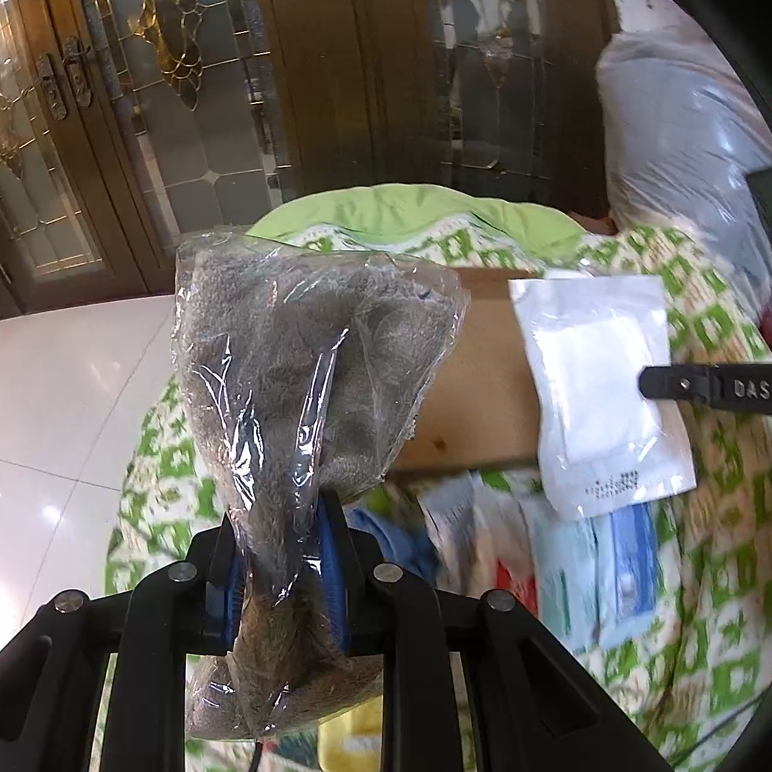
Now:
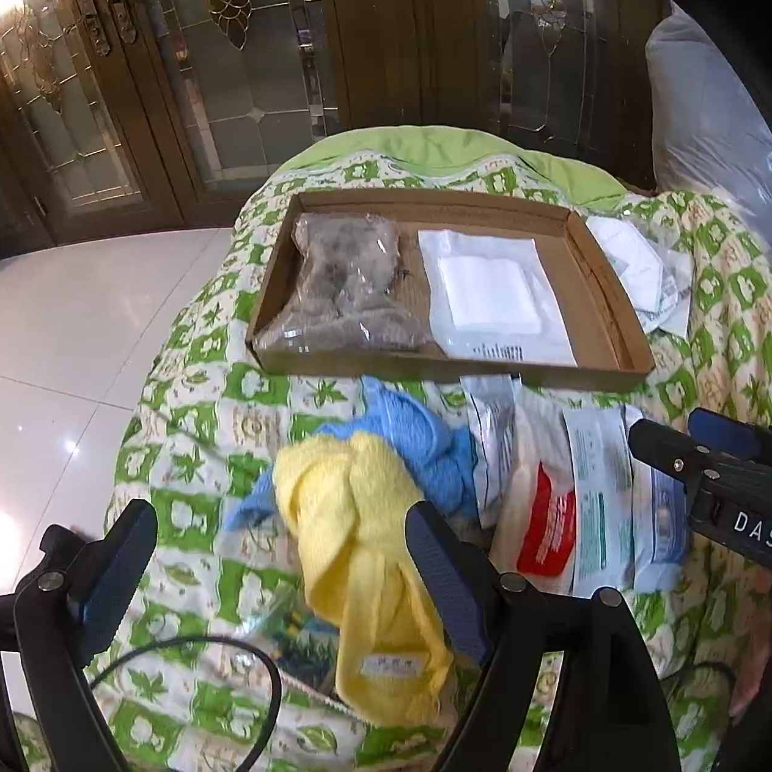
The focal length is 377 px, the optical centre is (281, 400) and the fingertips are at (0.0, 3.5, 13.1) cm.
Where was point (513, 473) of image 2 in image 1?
[473, 570]
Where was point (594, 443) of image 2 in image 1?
[552, 527]
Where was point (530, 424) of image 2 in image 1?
[488, 524]
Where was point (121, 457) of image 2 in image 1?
[104, 574]
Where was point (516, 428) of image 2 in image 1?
[474, 528]
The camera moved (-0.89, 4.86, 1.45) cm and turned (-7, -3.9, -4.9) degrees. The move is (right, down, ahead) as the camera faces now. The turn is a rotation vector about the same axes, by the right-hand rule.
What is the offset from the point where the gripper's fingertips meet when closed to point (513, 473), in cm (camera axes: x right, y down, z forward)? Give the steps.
Same point in image 1: (473, 570)
Lens distortion: too large to triangulate
Estimated depth ≈ 17.3 cm
Right of the camera ≈ 12.6 cm
Down from the camera ≈ 3.9 cm
From the fingertips = (right, down, depth) - fingertips = (12.6, 3.9, 17.3) - (0.0, 3.5, 13.1) = (12.6, 0.4, 4.2) cm
Would closing now pinch that exact spot? no
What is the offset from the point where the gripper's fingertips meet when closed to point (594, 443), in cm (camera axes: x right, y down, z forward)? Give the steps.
Same point in image 1: (552, 527)
Lens distortion: too large to triangulate
Estimated depth ≈ 17.0 cm
Right of the camera ≈ 19.2 cm
Down from the camera ≈ 2.6 cm
From the fingertips = (right, down, depth) - fingertips = (19.2, 2.6, 17.0) - (0.0, 3.5, 13.1) = (19.2, -0.9, 3.9) cm
Would closing now pinch that exact spot? no
